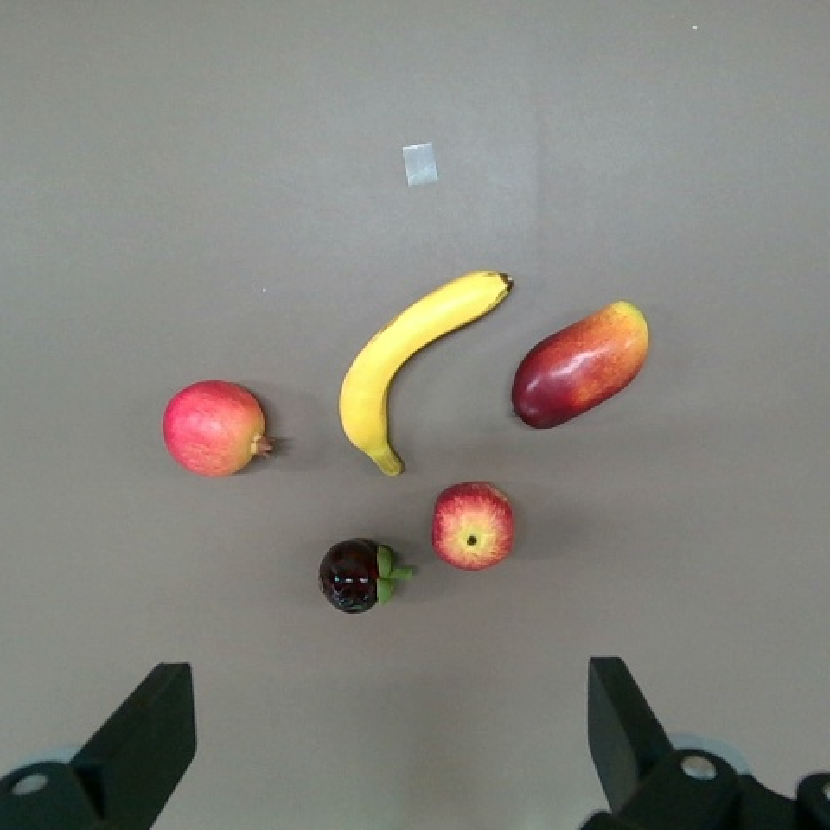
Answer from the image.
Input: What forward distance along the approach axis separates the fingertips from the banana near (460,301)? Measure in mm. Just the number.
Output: 371
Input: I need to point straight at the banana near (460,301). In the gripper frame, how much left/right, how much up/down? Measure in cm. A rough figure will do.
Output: right: 3 and up: 12
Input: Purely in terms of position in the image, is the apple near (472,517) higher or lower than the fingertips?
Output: higher
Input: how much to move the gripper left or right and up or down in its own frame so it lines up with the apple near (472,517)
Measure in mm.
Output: right: 37 and down: 45
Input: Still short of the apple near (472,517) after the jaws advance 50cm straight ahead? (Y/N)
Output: N
